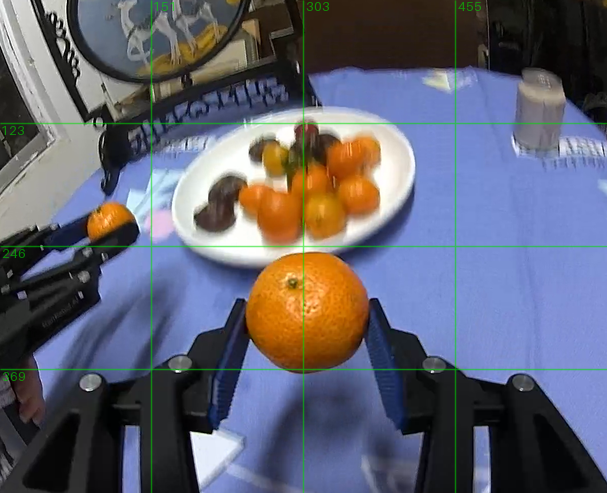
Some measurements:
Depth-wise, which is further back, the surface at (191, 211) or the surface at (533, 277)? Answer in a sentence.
The surface at (191, 211) is further away.

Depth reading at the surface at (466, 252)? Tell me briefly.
Roughly 23.2 centimeters.

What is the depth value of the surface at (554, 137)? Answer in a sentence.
The depth is 26.5 centimeters.

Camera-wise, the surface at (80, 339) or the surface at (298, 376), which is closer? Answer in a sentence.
The surface at (298, 376) is the nearer one.

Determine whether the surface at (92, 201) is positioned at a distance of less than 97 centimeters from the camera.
yep

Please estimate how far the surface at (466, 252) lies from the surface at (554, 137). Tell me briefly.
approx 21.6 centimeters

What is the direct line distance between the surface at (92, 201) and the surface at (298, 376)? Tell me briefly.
About 46.2 centimeters, straight-line.

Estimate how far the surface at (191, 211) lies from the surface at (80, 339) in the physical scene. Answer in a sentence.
It comes to 18.9 centimeters.

